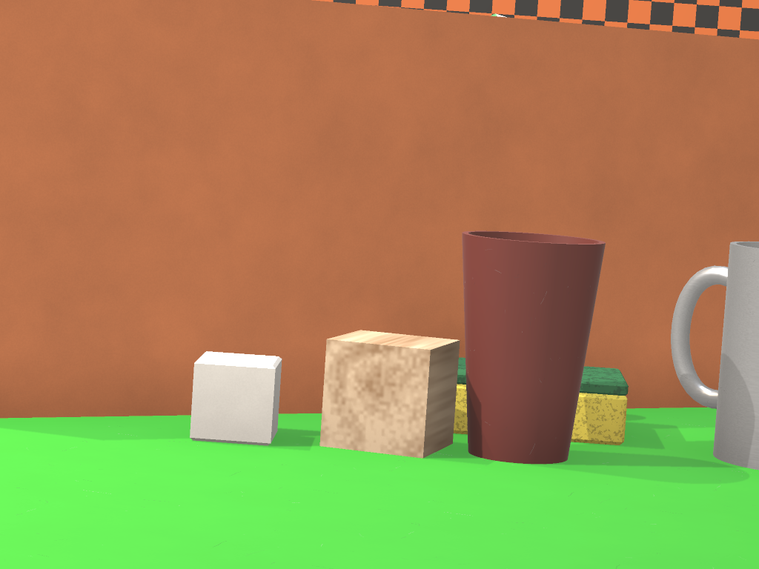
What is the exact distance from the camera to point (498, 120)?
1.22 meters

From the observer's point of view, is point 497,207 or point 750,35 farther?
point 750,35

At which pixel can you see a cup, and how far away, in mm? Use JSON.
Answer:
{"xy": [526, 340], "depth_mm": 1051}

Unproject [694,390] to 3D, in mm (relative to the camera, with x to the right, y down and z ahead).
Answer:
(166, 56, 1155)

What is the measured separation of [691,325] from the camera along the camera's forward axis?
1297 millimetres

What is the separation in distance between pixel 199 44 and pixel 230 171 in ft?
0.22

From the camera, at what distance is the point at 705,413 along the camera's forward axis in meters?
1.28

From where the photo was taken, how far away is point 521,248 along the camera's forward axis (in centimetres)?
104.4

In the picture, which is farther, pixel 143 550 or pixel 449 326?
pixel 449 326

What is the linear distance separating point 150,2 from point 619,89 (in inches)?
11.52

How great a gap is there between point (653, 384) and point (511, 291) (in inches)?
10.42

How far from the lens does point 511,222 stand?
1.23 m

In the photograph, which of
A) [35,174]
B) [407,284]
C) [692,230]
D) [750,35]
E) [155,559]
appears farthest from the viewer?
[750,35]

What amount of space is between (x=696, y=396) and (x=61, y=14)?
383mm

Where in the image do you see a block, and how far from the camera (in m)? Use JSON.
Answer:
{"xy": [389, 393], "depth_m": 1.061}

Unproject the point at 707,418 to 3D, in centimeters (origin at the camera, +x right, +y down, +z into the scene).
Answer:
(18.8, 7.7, 126.0)

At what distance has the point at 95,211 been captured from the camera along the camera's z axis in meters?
1.11

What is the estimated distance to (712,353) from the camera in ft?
4.29

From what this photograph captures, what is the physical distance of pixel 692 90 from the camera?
1.28 meters
